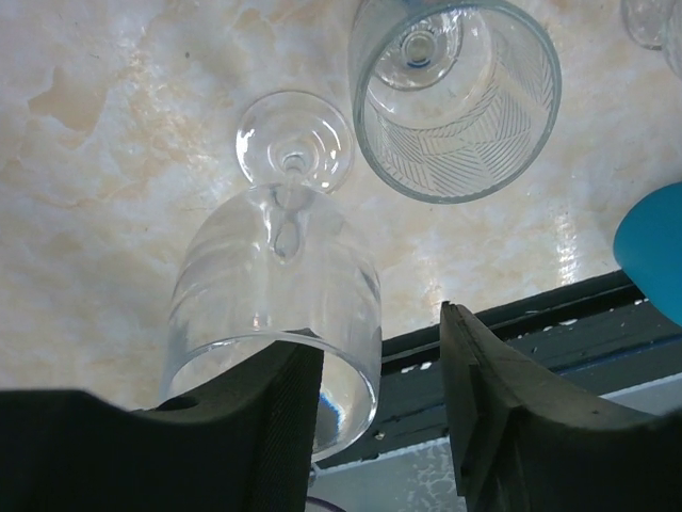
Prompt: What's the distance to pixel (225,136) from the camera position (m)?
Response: 0.267 m

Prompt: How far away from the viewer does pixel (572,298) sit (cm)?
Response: 35.8 cm

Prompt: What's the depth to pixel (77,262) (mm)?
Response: 320 mm

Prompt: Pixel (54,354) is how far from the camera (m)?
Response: 0.373 m

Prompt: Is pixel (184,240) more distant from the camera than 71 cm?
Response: no

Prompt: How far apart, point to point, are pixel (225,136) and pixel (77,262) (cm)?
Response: 14.0 cm

